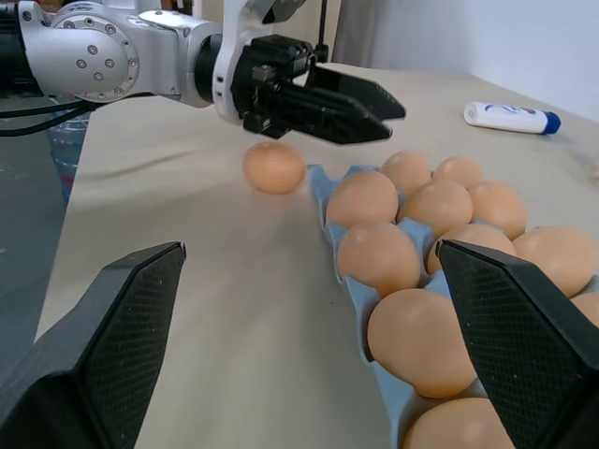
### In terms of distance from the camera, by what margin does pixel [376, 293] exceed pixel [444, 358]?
3.6 centimeters.

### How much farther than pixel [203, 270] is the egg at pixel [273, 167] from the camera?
6.4 centimeters.

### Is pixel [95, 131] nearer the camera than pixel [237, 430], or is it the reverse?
Pixel [237, 430].

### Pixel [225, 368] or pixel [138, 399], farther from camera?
Pixel [225, 368].

